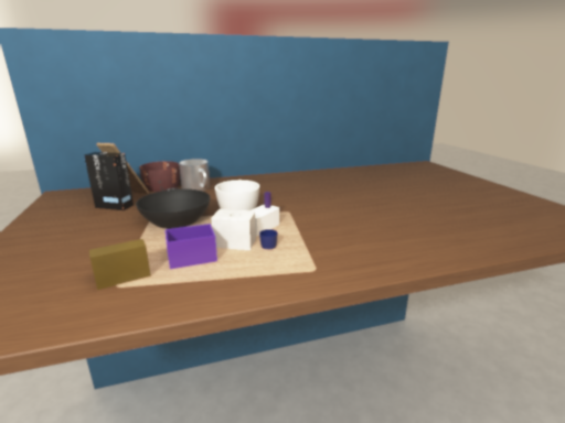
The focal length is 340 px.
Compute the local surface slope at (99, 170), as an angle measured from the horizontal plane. 90 deg
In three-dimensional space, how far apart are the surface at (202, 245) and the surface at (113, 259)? 0.14 m
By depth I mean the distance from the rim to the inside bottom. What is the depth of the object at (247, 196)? 0.07 m
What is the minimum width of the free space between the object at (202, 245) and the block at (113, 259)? 0.03 m
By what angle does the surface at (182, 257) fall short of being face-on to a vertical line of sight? 90 deg
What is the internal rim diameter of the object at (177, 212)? 0.16 m
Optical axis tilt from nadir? 69 deg
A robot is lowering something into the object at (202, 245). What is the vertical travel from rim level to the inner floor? 0.05 m
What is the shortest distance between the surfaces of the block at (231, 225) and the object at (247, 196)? 0.08 m
